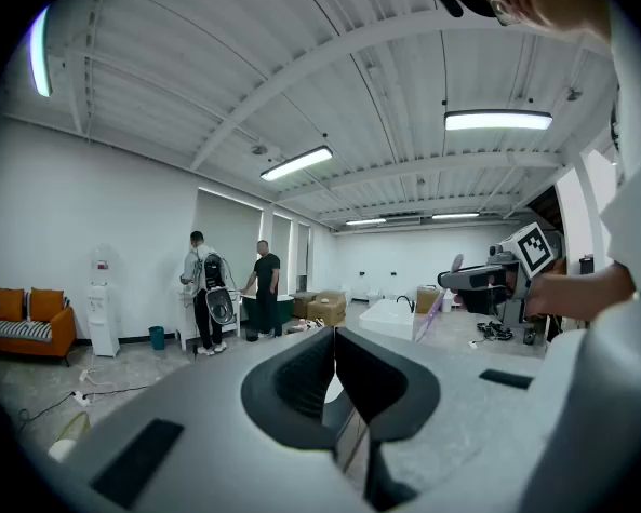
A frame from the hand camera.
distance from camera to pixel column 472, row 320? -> 276.6 cm.
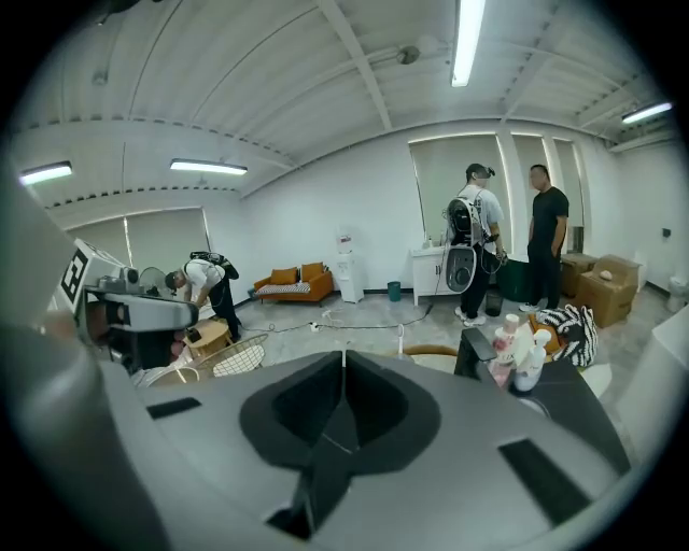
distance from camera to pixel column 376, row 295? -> 285.5 cm.
